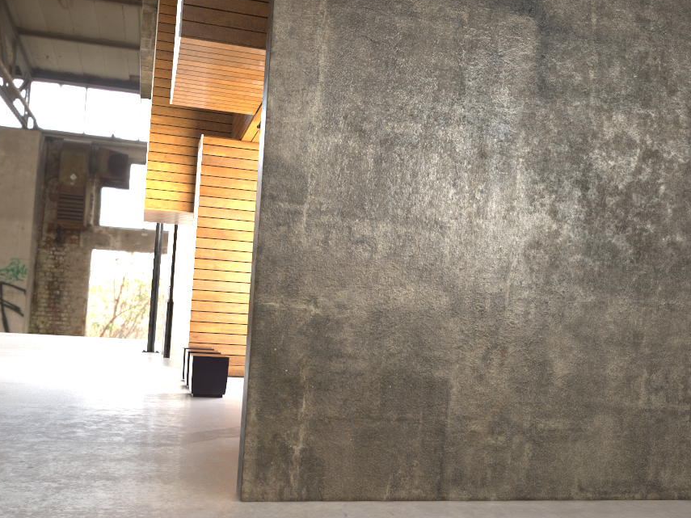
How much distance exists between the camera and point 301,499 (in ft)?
10.1

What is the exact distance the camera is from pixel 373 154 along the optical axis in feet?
10.8

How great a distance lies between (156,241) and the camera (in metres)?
13.7

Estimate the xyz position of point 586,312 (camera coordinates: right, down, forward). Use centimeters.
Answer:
(118, 26, 352)

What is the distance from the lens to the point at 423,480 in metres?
3.24

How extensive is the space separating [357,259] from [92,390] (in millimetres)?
4417

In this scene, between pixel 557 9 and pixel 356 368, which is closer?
pixel 356 368

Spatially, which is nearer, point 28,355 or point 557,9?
point 557,9

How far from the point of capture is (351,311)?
10.5 feet

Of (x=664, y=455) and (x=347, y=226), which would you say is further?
(x=664, y=455)

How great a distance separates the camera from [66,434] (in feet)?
14.2

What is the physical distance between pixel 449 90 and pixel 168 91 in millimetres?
7694

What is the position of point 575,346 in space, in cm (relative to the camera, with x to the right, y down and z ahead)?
(112, 43, 349)

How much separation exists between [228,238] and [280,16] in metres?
6.18

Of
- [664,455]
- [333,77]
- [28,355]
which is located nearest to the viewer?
[333,77]

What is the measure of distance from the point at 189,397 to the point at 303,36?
4321mm

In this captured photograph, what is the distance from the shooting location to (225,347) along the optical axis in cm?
909

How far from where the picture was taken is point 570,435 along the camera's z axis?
3456 millimetres

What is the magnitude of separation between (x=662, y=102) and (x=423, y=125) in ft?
4.33

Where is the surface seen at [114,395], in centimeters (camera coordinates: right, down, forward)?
(-210, 124, 642)

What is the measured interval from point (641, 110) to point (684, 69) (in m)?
0.35

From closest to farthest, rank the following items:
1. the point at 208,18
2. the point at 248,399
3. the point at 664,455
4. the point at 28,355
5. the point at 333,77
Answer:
the point at 248,399, the point at 333,77, the point at 664,455, the point at 208,18, the point at 28,355

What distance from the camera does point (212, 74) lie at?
685 centimetres
